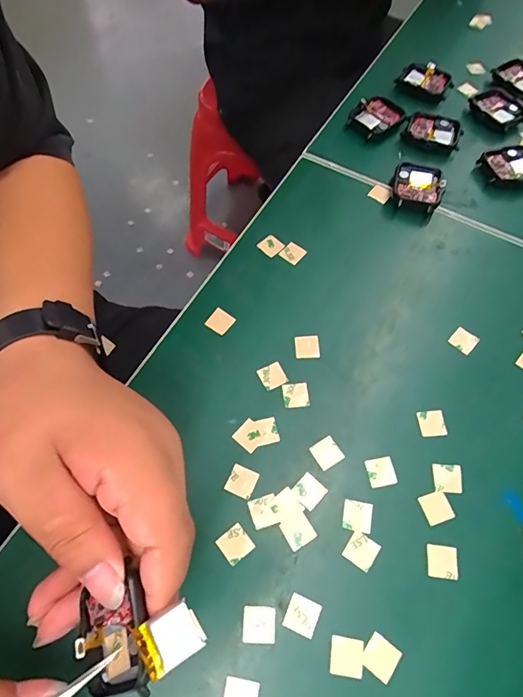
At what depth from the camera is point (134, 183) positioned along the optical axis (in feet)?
4.531

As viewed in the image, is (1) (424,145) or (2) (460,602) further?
(1) (424,145)

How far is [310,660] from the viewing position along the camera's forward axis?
20.9cm

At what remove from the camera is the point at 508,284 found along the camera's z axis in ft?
1.032

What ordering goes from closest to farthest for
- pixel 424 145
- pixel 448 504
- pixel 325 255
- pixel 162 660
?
pixel 162 660 → pixel 448 504 → pixel 325 255 → pixel 424 145

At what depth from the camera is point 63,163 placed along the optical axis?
0.338m

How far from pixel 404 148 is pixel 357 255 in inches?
4.92

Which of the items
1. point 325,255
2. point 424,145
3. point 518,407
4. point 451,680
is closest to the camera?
point 451,680

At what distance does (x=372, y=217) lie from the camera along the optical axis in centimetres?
34.2

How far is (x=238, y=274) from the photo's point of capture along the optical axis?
0.307 meters

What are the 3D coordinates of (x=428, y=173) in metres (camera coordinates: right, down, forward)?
(0.130, -0.137, 0.340)

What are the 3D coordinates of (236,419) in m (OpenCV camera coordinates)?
(-0.015, 0.043, 0.261)

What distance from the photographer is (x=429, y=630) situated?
0.708ft

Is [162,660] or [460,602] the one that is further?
[460,602]

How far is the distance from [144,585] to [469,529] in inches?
6.77

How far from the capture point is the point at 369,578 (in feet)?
0.738

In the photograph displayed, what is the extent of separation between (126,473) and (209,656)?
108 millimetres

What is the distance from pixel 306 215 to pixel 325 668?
0.288 meters

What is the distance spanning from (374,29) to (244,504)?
0.762 metres

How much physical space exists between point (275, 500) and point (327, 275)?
0.523 ft

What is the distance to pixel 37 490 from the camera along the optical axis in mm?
170

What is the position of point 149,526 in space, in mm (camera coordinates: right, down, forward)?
(-44, 70, 171)

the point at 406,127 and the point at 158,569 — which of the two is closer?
the point at 158,569
